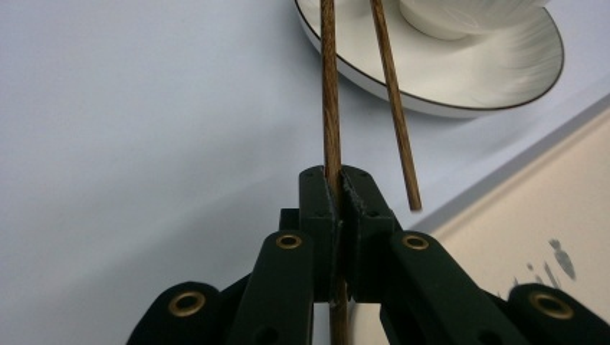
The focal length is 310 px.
The saucer @ (505,79) appears at a camera distance of 8 in.
The distance between the lens and the spot at pixel (603,191) is 8 in.
The straight-line distance between the saucer @ (505,79) and the spot at pixel (603,191) is 4 in.
Of the two, the spot at pixel (101,289) and the spot at pixel (148,30), the farther is the spot at pixel (148,30).
Between the spot at pixel (478,111) and the spot at pixel (62,299), the one lying at greater depth is the spot at pixel (478,111).
Along the camera's viewing axis, the spot at pixel (346,154) is 7 in out.
